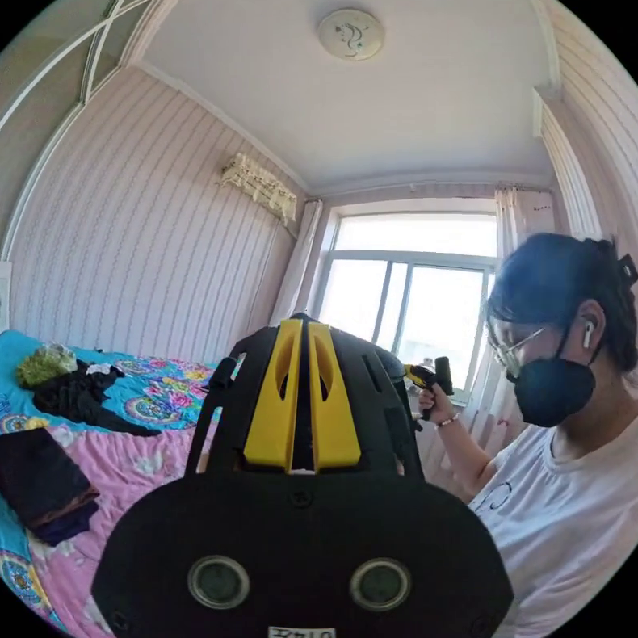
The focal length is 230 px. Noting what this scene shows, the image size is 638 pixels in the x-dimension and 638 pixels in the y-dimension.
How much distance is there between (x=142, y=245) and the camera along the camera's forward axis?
5.393 ft

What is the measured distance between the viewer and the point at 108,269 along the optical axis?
1.44 meters

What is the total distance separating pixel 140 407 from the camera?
99.8 cm

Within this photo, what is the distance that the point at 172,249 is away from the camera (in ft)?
6.17

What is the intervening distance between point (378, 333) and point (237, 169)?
240.3 centimetres

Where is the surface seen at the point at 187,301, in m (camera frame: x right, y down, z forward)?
(-1.348, -0.179, 2.102)

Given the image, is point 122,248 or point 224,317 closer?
point 122,248

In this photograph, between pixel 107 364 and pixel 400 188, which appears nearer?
pixel 107 364

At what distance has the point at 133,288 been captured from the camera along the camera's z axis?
1.65 meters

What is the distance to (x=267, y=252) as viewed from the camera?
282.0 cm

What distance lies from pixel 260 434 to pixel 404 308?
99.27 inches

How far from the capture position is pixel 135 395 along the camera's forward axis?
108.8 centimetres

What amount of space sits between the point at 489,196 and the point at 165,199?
10.762ft

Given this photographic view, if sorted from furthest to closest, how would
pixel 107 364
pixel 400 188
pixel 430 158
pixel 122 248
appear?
1. pixel 400 188
2. pixel 430 158
3. pixel 122 248
4. pixel 107 364

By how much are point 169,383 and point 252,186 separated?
7.235 feet

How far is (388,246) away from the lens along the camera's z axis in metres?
2.70

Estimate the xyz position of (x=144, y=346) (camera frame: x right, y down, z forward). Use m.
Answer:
(-1.667, 0.260, 1.776)

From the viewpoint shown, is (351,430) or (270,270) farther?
(270,270)

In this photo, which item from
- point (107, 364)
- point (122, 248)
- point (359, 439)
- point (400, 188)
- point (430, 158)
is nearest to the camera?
point (359, 439)

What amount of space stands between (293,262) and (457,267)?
2040 mm

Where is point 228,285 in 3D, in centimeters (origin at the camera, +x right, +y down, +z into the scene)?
(-102.7, -38.4, 245.8)

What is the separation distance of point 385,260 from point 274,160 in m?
1.99

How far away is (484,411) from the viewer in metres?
1.48
